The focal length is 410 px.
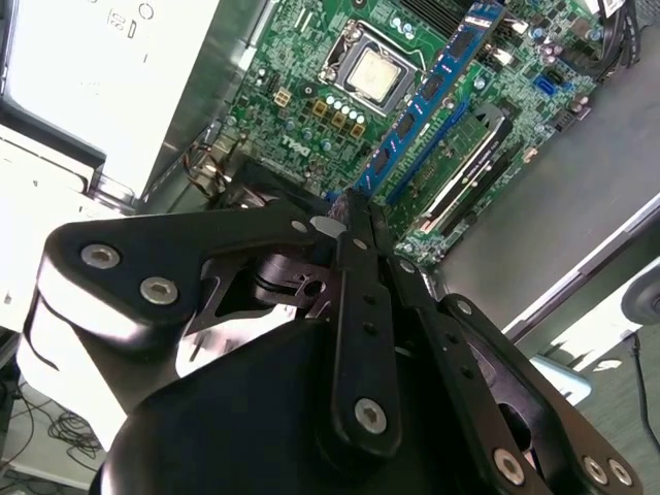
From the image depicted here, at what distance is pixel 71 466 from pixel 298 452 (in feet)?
8.32

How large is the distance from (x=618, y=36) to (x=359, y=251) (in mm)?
250

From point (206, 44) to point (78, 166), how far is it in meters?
0.09

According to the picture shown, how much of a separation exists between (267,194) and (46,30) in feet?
0.52

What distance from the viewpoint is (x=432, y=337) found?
0.09 metres

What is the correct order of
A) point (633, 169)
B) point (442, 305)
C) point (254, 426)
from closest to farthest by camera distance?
point (254, 426), point (442, 305), point (633, 169)

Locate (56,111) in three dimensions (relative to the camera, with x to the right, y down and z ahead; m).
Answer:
(-0.138, -0.067, 0.204)

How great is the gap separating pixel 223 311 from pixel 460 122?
0.902ft

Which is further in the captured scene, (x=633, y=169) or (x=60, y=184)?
(x=633, y=169)

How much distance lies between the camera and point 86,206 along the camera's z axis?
0.22 meters

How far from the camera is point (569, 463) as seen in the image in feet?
0.26

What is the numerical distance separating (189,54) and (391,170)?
4.34 inches

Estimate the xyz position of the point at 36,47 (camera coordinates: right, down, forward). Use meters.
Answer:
(-0.136, -0.092, 0.188)

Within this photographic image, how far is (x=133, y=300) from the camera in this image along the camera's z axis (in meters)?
0.07

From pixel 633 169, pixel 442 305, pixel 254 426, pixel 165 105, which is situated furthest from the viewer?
pixel 633 169

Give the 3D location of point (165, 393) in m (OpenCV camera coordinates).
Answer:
(-0.025, 0.022, 0.061)

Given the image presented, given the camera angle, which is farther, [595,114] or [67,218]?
[595,114]

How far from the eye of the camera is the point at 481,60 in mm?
306

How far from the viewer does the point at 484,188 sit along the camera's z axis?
0.37 meters

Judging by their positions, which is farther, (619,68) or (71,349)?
(619,68)

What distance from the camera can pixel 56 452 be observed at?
6.322 feet

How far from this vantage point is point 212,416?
6.0 cm

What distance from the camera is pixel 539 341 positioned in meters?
0.26
